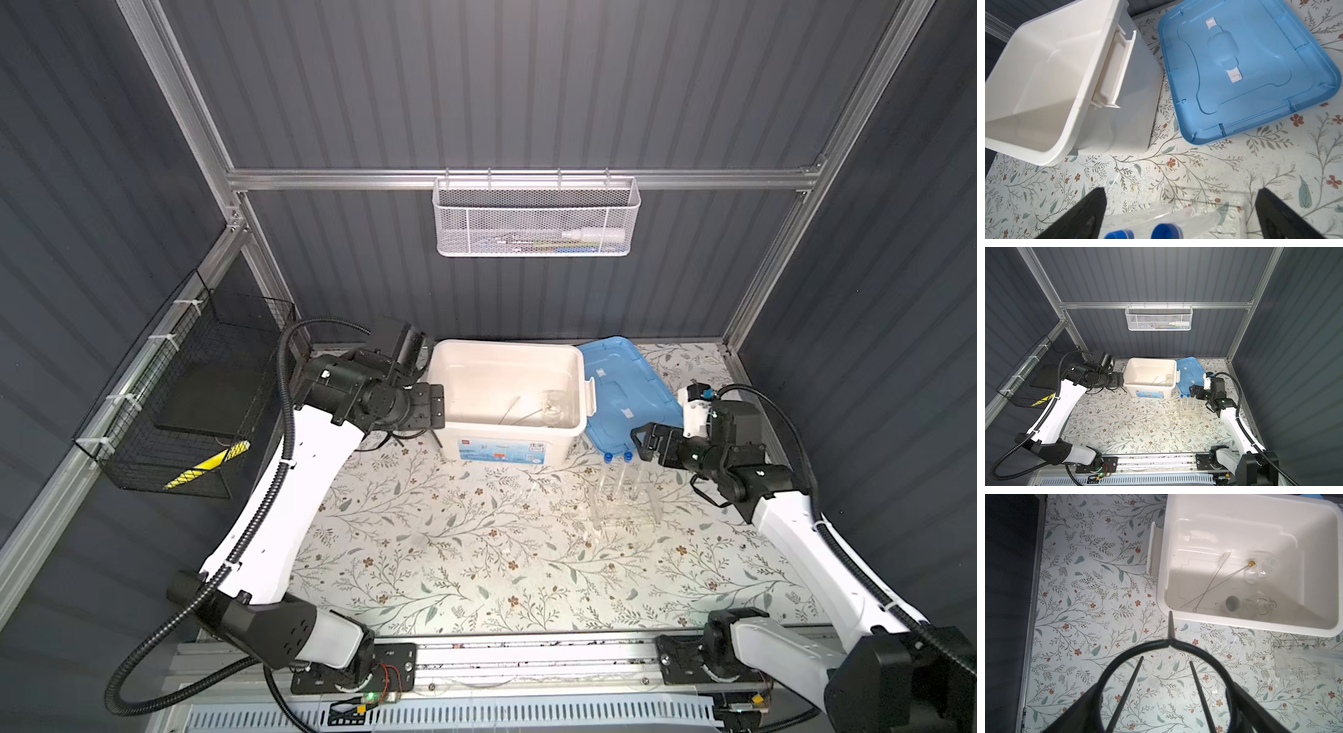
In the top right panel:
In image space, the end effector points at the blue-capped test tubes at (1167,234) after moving down.
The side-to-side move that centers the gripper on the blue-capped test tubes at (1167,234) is 0.8 centimeters left.
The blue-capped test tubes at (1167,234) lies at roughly 9.6 centimeters from the camera.
